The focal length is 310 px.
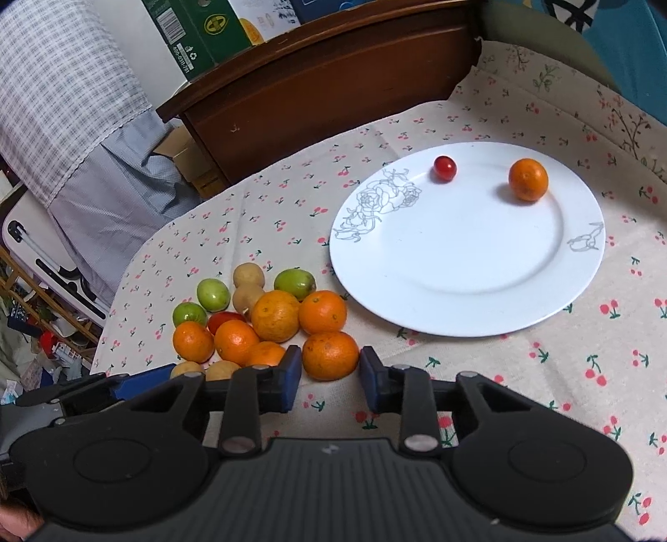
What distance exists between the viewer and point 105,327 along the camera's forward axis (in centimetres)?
33.1

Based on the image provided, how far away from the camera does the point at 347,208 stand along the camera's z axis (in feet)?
0.833

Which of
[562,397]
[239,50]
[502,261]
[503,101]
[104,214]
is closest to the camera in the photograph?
[562,397]

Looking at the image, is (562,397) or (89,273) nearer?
(562,397)

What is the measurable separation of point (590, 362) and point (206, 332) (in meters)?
0.248

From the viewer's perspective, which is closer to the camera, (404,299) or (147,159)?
(404,299)

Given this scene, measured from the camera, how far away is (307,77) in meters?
0.352

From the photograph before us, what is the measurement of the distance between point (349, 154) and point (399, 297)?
232mm

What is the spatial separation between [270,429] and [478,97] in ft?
1.360

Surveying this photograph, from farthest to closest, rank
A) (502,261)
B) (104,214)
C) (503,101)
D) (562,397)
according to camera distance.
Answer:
(104,214)
(503,101)
(502,261)
(562,397)

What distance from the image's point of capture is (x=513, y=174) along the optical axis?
0.187 metres

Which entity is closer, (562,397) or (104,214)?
(562,397)

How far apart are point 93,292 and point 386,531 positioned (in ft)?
3.205

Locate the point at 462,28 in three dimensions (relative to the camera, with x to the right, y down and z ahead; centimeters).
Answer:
(17.6, -33.2, 28.0)

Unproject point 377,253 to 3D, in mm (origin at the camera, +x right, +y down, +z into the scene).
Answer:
(33, -18, 216)

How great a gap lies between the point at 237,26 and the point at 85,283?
78.9cm

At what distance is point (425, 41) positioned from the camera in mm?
303

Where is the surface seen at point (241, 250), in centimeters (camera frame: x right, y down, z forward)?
(-8.6, -2.9, 29.9)

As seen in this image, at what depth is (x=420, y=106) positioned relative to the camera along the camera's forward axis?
13.81 inches

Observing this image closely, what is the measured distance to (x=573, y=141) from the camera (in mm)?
197

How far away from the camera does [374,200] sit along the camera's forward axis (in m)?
0.253

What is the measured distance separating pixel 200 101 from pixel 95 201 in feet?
1.166

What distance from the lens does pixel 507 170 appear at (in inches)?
8.64
